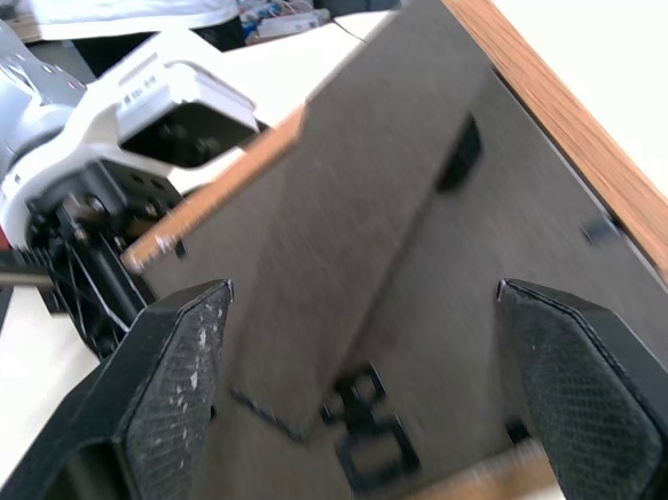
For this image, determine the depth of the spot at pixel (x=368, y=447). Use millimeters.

107 mm, roughly.

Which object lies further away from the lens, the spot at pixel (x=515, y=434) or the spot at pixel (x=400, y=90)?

The spot at pixel (x=400, y=90) is deeper.

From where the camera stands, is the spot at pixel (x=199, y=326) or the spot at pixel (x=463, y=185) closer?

Pretty sure it's the spot at pixel (x=199, y=326).

